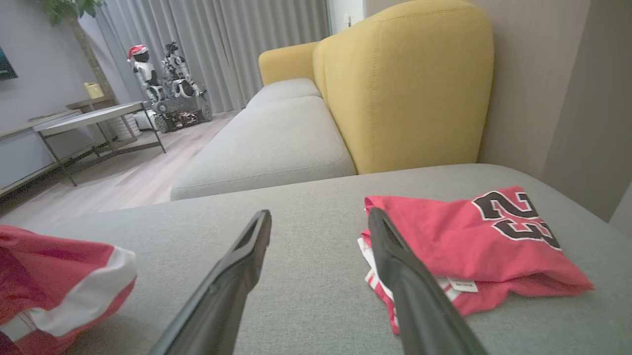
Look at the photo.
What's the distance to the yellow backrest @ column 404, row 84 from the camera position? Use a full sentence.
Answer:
Along the camera's viewing axis, the yellow backrest @ column 404, row 84 is 52.9 cm out.
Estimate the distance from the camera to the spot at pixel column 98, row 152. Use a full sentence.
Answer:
The distance from the camera to the spot at pixel column 98, row 152 is 248.3 cm.
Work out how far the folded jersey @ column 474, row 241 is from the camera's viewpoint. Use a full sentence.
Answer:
From where the picture was taken, the folded jersey @ column 474, row 241 is about 26.1 cm away.
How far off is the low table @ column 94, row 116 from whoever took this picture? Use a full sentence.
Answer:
From where the picture was taken, the low table @ column 94, row 116 is about 178.6 cm away.
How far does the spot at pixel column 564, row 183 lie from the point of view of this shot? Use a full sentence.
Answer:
Along the camera's viewing axis, the spot at pixel column 564, row 183 is 48.3 cm out.
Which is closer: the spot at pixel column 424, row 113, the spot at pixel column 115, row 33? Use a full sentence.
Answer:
From the camera's viewpoint, the closer of the spot at pixel column 424, row 113 and the spot at pixel column 115, row 33 is the spot at pixel column 424, row 113.
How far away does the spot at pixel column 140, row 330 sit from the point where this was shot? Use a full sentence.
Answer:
The photo places the spot at pixel column 140, row 330 at a depth of 26.6 cm.
